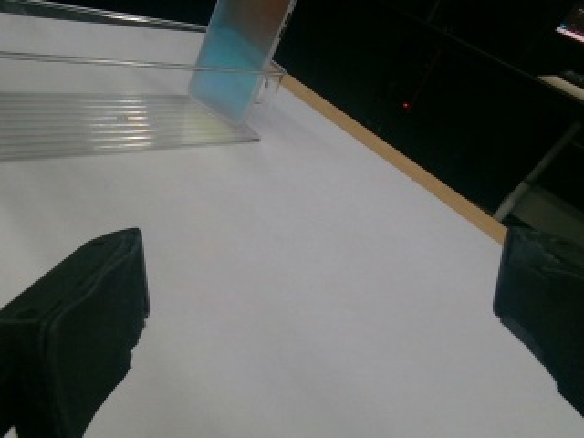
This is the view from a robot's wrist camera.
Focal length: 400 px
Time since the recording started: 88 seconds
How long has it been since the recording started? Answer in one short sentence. It has been 88 seconds since the recording started.
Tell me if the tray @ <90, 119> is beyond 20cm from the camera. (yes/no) Yes.
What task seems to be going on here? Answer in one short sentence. The robot seems to be working around a clear rack on a white tabletop, though the exact task isn't clear.
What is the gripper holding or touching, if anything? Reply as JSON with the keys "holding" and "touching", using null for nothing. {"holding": null, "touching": null}
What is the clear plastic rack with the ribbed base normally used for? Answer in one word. Storage
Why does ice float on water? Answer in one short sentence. Ice floats because it is less dense than liquid water.
